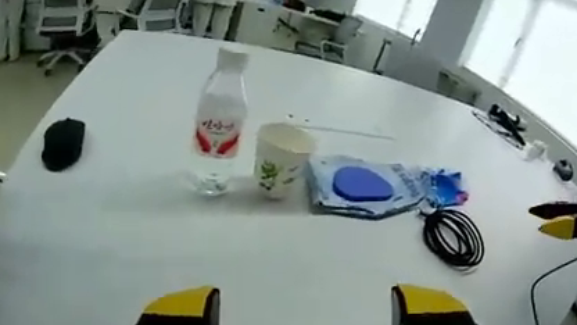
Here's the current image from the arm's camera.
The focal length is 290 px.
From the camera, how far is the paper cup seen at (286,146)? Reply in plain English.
In this image, the depth of the paper cup seen at (286,146) is roughly 14 inches.
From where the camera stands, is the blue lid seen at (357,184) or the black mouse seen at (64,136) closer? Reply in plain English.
Of the blue lid seen at (357,184) and the black mouse seen at (64,136), the camera is closer to the black mouse.
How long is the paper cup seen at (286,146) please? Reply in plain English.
The longest side of the paper cup seen at (286,146) is approximately 4 inches.
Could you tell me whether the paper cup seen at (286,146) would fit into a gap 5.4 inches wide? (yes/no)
yes
